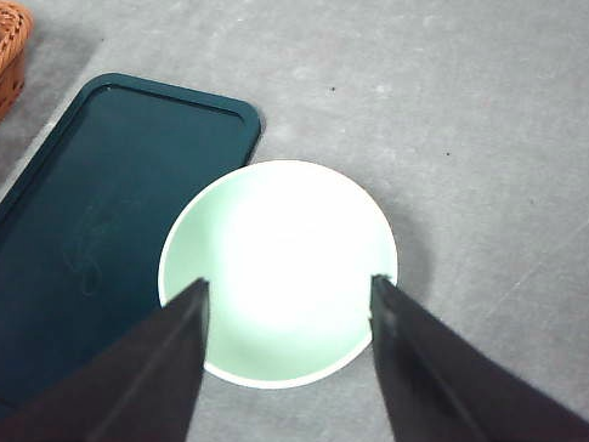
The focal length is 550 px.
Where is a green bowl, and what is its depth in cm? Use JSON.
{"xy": [289, 241], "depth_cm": 37.8}
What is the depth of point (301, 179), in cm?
36.2
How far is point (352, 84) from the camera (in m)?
0.450
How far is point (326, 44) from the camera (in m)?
0.478
